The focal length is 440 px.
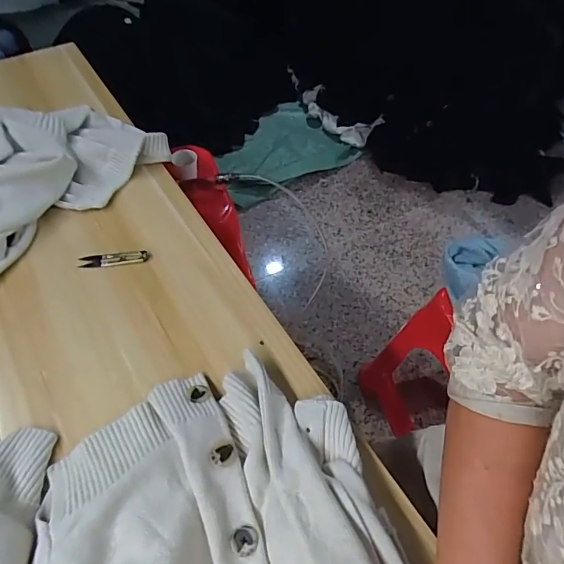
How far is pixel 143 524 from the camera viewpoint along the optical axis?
0.412 metres

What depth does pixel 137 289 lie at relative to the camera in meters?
0.633

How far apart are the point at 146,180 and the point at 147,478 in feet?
1.635

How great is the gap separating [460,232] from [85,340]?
57.75 inches

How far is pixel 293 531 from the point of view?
1.346 ft

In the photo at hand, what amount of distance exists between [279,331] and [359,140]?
1527 millimetres

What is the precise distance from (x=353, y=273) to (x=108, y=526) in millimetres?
1254

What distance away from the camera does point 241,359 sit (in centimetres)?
57.2

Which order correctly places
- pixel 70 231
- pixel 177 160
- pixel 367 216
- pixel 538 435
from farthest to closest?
pixel 367 216 > pixel 177 160 > pixel 70 231 > pixel 538 435

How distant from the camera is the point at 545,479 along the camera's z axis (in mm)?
259

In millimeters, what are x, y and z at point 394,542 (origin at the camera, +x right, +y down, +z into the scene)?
(109, 252, 422)

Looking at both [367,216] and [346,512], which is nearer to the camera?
[346,512]

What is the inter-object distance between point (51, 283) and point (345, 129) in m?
1.578

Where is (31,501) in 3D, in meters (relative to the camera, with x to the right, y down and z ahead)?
(-0.261, 0.229, 0.456)

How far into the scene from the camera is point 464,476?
1.056ft

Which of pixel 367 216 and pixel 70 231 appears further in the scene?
pixel 367 216

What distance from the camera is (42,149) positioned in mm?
691

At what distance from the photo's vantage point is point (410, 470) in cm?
64.7

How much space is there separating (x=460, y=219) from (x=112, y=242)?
1.421 m

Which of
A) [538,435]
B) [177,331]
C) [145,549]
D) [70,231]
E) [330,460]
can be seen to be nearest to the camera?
[538,435]

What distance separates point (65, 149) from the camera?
2.287ft

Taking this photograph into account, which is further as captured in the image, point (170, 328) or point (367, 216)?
point (367, 216)

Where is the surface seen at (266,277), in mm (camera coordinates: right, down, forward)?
(-54, -15, 1533)
